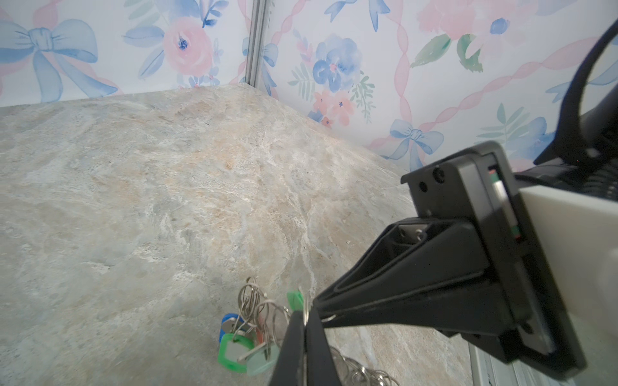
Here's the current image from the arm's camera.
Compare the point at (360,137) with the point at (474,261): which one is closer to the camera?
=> the point at (474,261)
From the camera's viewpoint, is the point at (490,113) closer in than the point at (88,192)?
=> no
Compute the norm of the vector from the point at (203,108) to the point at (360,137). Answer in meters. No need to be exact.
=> 0.46 m
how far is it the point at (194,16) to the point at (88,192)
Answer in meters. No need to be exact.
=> 0.48 m
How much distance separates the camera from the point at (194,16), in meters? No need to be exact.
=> 0.52 m
